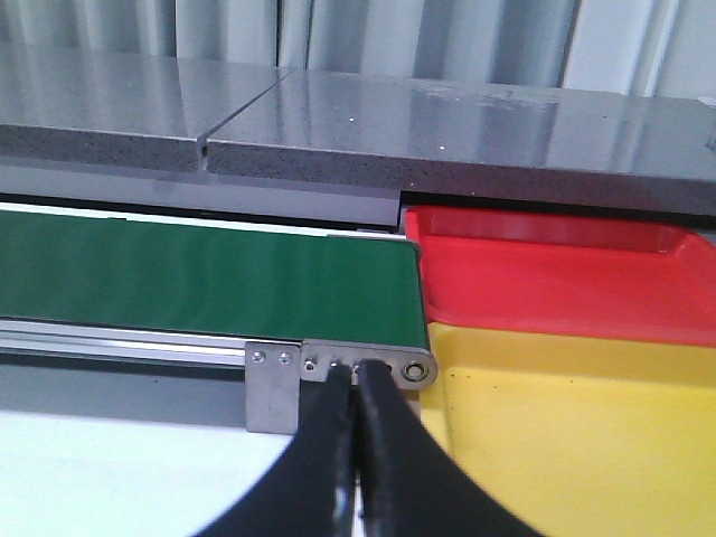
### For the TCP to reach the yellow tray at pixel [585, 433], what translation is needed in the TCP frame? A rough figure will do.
Right by 15 cm, down by 16 cm and forward by 20 cm.

